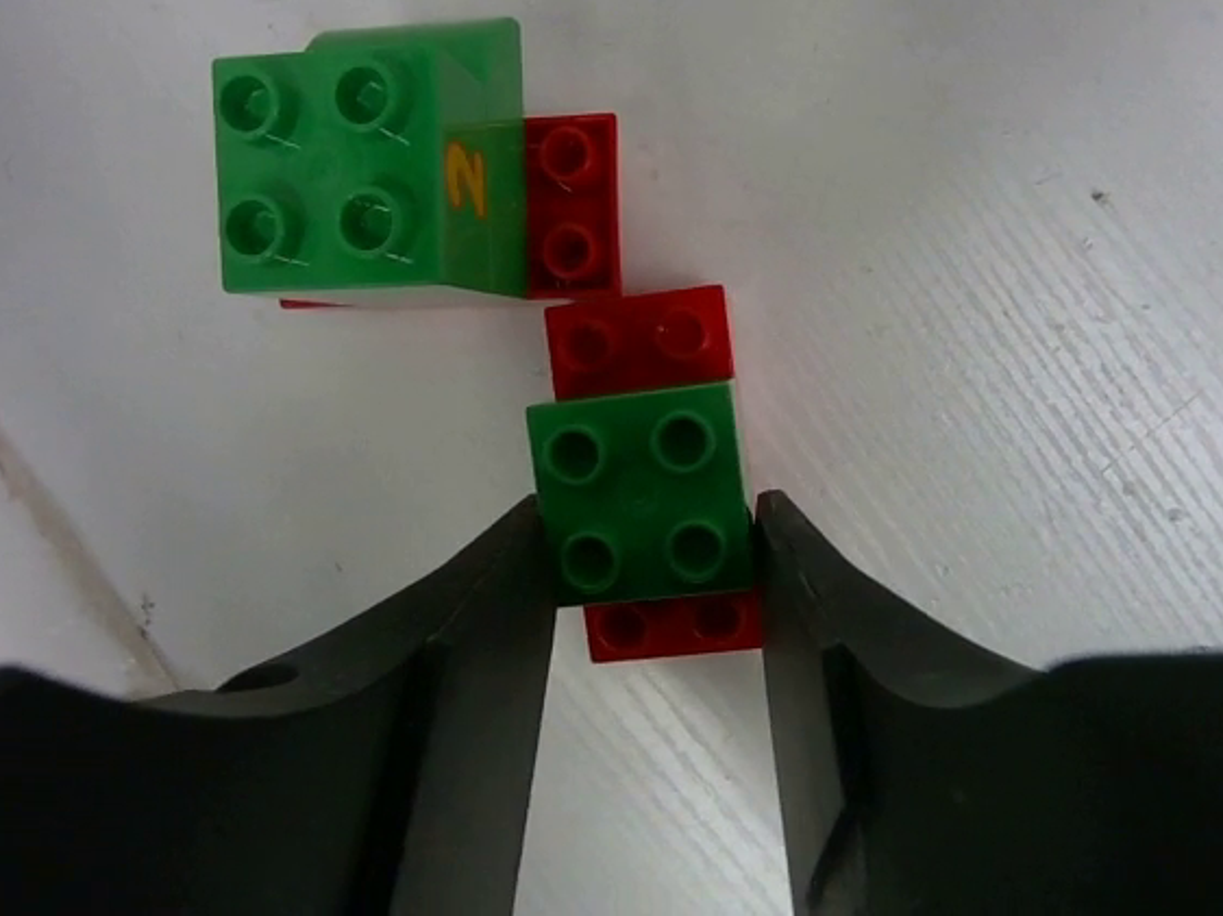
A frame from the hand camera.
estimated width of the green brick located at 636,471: 31 millimetres
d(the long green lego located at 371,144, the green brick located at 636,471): 59 millimetres
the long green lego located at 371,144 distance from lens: 111 millimetres
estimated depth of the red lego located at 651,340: 142 millimetres
